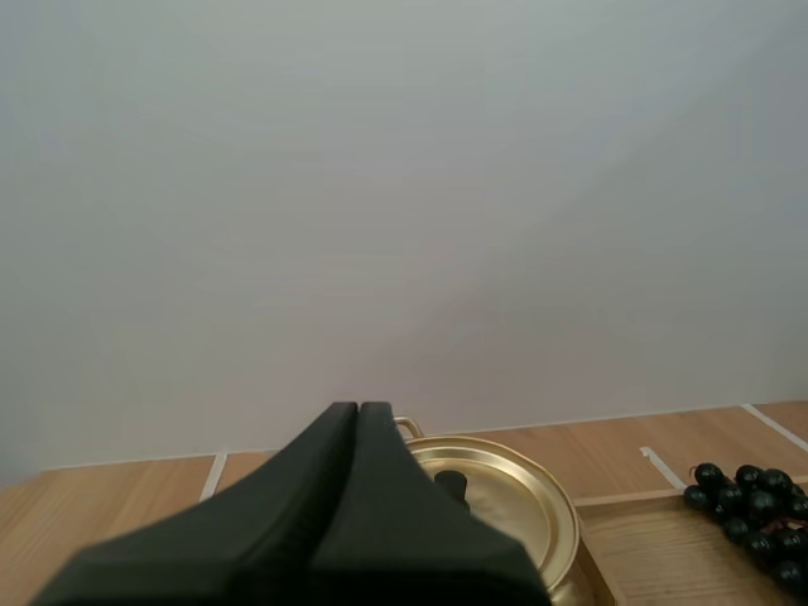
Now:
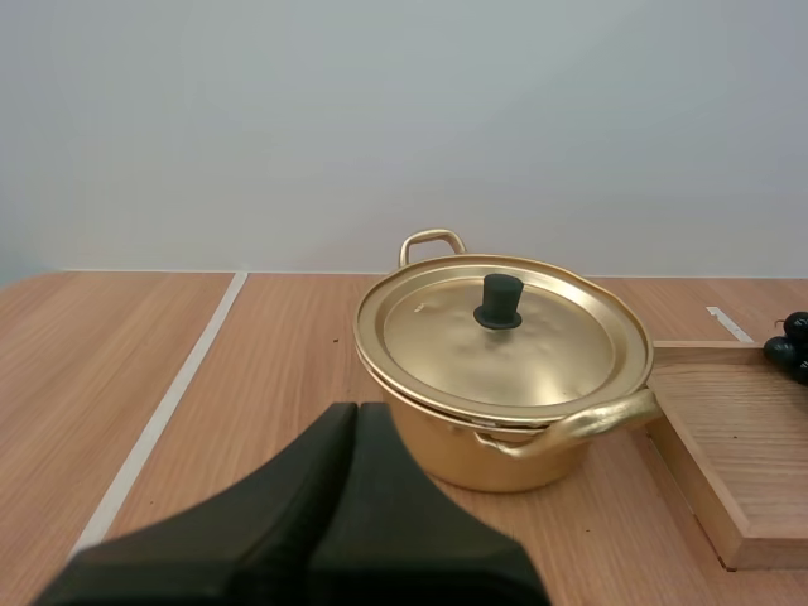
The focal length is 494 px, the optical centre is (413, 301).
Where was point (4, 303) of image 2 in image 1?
out of view
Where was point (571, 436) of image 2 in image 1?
out of view
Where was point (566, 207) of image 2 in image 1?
[508, 373]
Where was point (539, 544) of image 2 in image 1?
out of view
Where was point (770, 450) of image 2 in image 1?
[695, 599]
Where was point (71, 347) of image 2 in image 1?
hidden
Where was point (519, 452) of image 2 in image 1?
out of view
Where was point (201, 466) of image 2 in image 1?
out of view
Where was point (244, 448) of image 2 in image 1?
out of view
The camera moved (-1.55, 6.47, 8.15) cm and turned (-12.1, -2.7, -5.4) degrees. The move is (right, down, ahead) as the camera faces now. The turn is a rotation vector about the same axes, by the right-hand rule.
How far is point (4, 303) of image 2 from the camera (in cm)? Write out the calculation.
Match in image 1: out of view, so can't triangulate
Depth ≈ 43.0 cm
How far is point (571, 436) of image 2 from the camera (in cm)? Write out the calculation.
Match in image 1: out of view, so can't triangulate
Depth ≈ 20.4 cm
